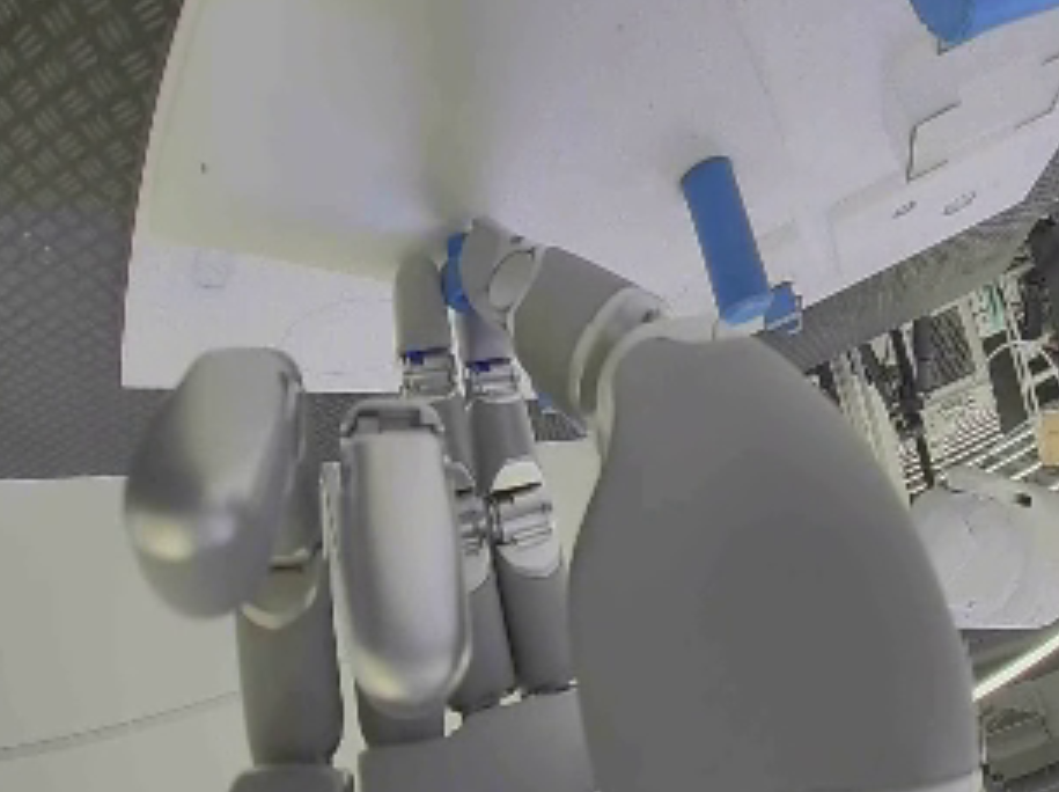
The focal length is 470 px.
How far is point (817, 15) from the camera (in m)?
0.097
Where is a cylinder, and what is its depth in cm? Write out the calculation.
Position in the image: (727, 241)
Edges: (704, 160), (750, 320)
Size in pixels = sqrt((750 - 704)**2 + (320 - 160)**2) = 166 px
Real size ~ 4.3 cm
Depth = focal length * real size / size in pixels = 470 * 4.3 / 166 = 12.2 cm
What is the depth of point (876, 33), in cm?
10.4
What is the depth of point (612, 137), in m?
0.123
